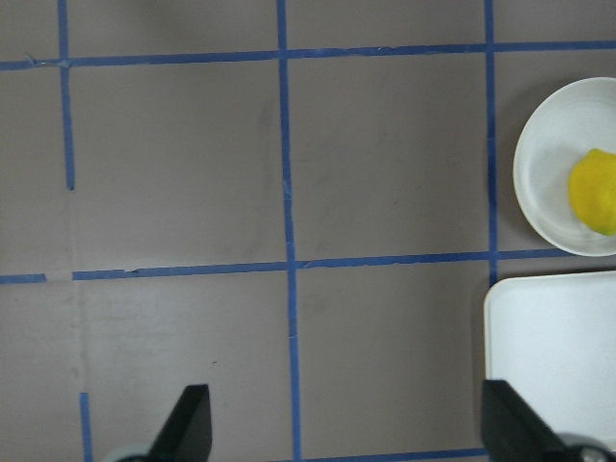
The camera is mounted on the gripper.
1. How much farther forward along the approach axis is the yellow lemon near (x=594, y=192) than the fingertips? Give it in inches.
12.8 inches ahead.
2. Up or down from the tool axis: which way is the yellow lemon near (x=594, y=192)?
Shift up.
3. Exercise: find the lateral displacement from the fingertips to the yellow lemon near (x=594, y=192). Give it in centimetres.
Something like 29.0 centimetres to the right.
